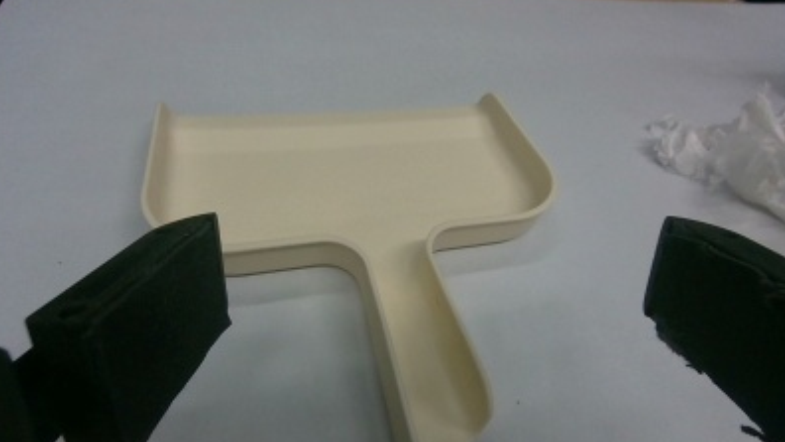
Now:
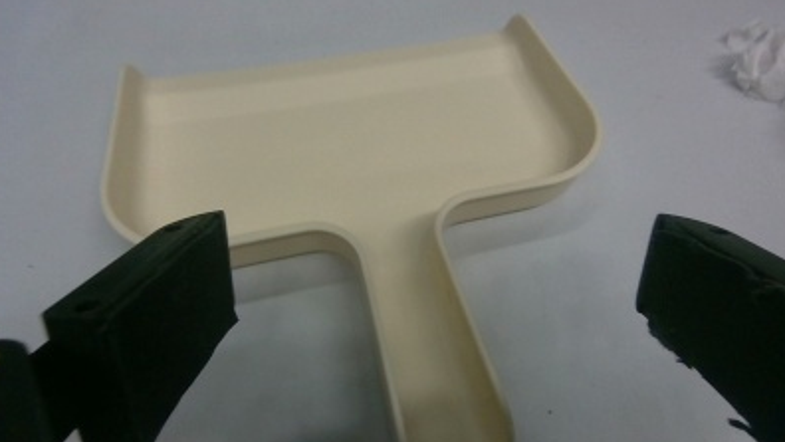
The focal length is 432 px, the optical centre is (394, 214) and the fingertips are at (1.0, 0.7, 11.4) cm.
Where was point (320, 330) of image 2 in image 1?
[325, 334]
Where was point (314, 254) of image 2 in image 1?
[320, 267]
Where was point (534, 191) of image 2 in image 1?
[504, 225]
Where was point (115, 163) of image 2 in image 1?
[153, 178]
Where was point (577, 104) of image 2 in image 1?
[536, 162]
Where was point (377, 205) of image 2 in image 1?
[376, 227]
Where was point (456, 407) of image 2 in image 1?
[442, 393]
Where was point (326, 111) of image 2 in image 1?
[331, 153]
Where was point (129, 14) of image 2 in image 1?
[158, 63]
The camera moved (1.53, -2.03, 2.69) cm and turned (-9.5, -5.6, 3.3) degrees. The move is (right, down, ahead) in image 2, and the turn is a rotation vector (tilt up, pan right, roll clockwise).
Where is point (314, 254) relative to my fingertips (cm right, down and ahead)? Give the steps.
Same point in image 1: (320, 267)
Lens distortion: small
With the camera's turn undone = (320, 267) rotated by (9.5, 5.6, -3.3) degrees = (364, 198)
Parallax in y = 198 - 254 = -56 px
Pixels from centre = 198 - 214 = -16 px
Depth = (focal length · move down - pixels from centre · move ahead) / parallax = (432 · (-2.03) - (-16) · 2.69) / (-56) = (-876.96 - (-43.04)) / (-56) = -833.92 / (-56) = 14.9 cm
Right of the camera = (x - centre x) · depth / focal length = (314 - 394) · 14.9 / 432 = -2.8 cm
Down from the camera = (y - centre y) · depth / focal length = (254 - 214) · 14.9 / 432 = 1.4 cm
Offset = (right, down, depth) - fingertips = (-2.8, 1.4, 14.9) - (1.0, 0.7, 11.4) = (-3.8, 0.7, 3.5) cm
Is that point where the fingertips would close? no
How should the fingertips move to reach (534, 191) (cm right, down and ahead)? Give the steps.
Same point in image 1: (504, 225)
Lens distortion: small
With the camera's turn undone = (504, 225) rotated by (9.5, 5.6, -3.3) degrees = (550, 144)
Parallax in y = 144 - 191 = -47 px
Pixels from centre = 144 - 214 = -70 px
Depth = (focal length · move down - pixels from centre · move ahead) / parallax = (432 · (-2.03) - (-70) · 2.69) / (-47) = (-876.96 - (-188.3)) / (-47) = -688.66 / (-47) = 14.7 cm
Right of the camera = (x - centre x) · depth / focal length = (534 - 394) · 14.7 / 432 = 4.8 cm
Down from the camera = (y - centre y) · depth / focal length = (191 - 214) · 14.7 / 432 = -0.8 cm
Offset = (right, down, depth) - fingertips = (4.8, -0.8, 14.7) - (1.0, 0.7, 11.4) = (3.8, -1.5, 3.3) cm
Is that point where the fingertips would close? no
